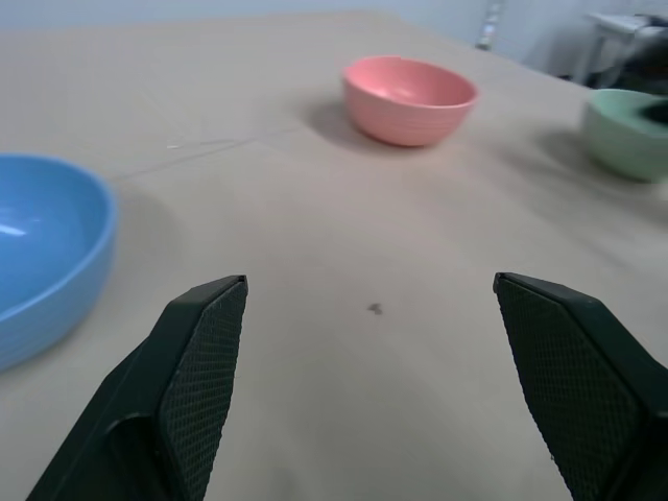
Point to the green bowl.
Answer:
(626,130)

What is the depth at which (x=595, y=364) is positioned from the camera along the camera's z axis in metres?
0.07

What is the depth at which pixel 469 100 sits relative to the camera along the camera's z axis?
1.283 ft

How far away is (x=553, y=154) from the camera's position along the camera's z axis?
441 mm

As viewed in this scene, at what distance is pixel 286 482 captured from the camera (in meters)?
0.16

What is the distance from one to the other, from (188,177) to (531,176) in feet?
1.05

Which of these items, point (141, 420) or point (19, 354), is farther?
point (19, 354)

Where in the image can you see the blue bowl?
[42,252]

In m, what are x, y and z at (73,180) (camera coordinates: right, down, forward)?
(-0.147, -0.041, 0.229)

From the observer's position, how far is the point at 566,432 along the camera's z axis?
0.236 ft

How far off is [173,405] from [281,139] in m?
0.37

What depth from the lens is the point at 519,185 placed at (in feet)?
1.26

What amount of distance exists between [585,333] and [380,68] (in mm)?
416

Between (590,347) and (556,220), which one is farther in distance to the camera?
(556,220)

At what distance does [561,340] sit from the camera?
0.07 metres

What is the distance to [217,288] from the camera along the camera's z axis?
0.290 feet

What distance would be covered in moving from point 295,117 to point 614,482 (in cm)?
42.9

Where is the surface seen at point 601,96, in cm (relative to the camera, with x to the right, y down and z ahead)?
(28.3, -16.5, 42.8)

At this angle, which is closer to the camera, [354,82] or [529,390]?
[529,390]
